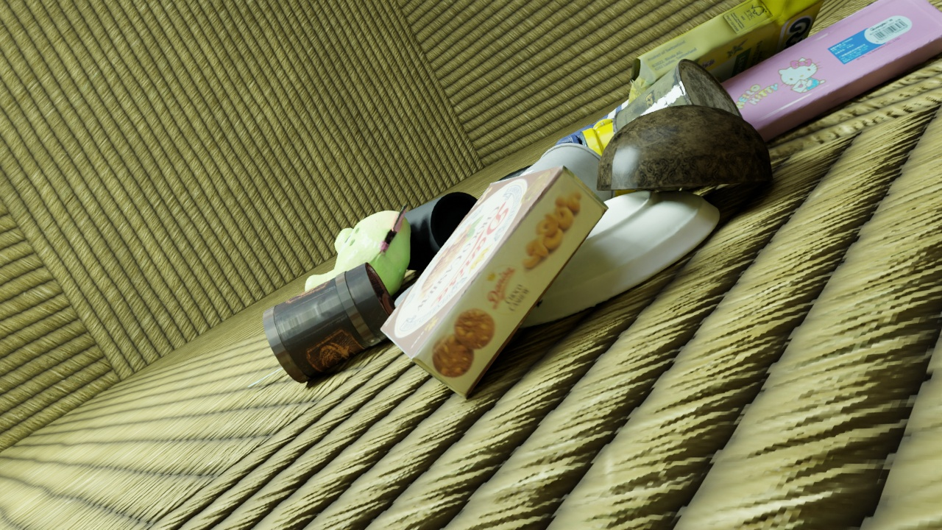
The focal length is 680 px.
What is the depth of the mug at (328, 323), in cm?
66.8
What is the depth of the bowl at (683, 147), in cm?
48.8
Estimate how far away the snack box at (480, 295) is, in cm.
45.3
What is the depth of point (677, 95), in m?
0.54
